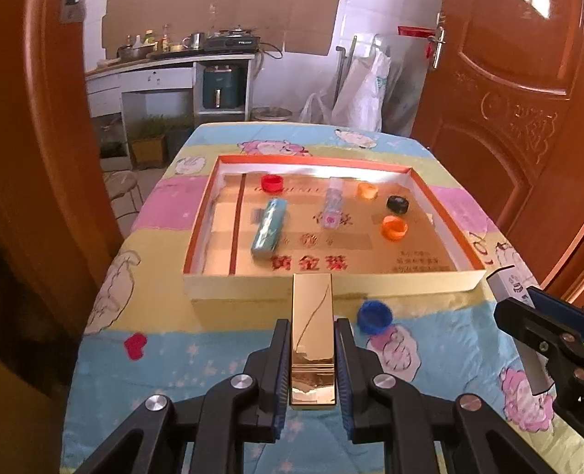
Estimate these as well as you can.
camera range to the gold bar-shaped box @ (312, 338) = 11 cm.
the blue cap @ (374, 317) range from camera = 23 cm.
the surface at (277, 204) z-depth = 32 cm.
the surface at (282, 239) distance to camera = 30 cm.
